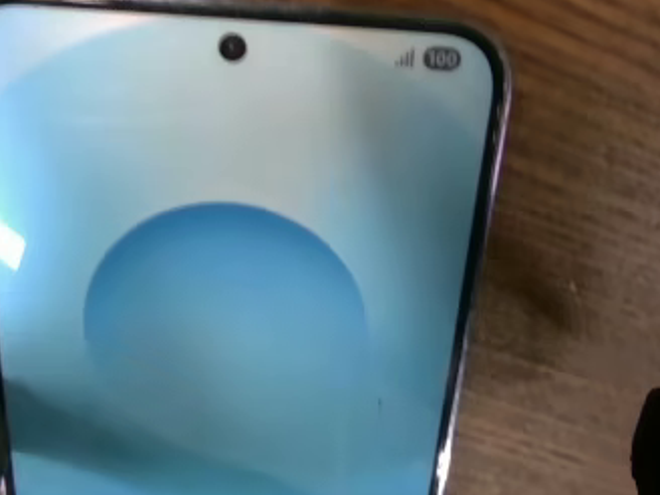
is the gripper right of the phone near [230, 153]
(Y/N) Y.
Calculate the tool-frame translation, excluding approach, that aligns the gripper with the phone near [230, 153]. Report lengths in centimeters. left 1.3, then up 3.7
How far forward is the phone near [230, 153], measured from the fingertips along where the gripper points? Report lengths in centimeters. 1.2
